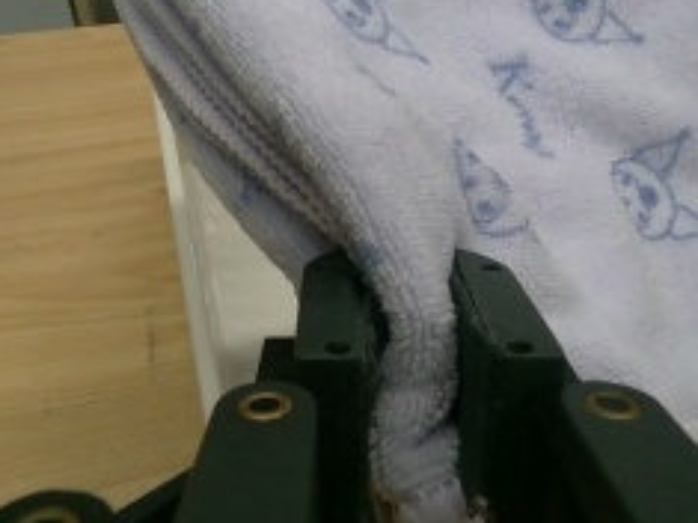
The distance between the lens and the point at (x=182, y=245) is 21 cm.
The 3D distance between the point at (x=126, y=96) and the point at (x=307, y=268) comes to 35 cm.
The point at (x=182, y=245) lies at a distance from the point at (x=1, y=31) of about 131 cm.
